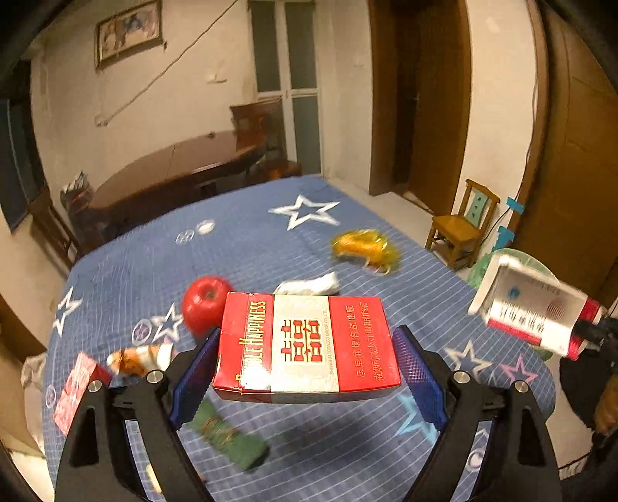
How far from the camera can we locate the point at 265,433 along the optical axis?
192mm

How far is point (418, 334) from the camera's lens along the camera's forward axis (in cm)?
27.1

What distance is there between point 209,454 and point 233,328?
7.39 inches

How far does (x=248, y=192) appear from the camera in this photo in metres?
0.592

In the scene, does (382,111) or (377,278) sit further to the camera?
(382,111)

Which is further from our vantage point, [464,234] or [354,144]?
[354,144]

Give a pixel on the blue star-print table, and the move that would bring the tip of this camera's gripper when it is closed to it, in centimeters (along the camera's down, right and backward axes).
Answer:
(251, 239), offset (-7.8, -10.8, -30.7)

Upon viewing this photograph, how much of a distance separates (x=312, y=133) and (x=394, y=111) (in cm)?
86.5

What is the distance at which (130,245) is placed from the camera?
0.451 metres

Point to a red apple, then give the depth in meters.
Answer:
(205, 305), 0.247 meters

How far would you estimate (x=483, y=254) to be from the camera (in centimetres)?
122.7

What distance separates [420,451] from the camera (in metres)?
0.164

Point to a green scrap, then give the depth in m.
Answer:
(224, 436), 0.168 m

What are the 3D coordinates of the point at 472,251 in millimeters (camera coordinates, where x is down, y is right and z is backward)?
(-71, 1037, -1254)

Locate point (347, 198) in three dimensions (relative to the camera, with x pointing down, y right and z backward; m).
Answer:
(-0.155, 0.093, -0.551)

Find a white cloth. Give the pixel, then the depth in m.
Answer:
(309, 286), 0.318 m

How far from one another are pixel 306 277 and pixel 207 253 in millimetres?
197

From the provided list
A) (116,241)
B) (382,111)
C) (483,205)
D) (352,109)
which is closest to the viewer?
(116,241)

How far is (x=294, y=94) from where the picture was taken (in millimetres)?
1842

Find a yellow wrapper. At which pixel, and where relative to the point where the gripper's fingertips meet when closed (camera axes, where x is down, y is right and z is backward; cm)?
(363, 247), offset (-5.8, 8.5, -23.2)

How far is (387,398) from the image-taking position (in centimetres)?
21.6

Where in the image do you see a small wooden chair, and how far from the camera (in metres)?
(464, 224), 1.231 metres

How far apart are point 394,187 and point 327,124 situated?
36.70 inches
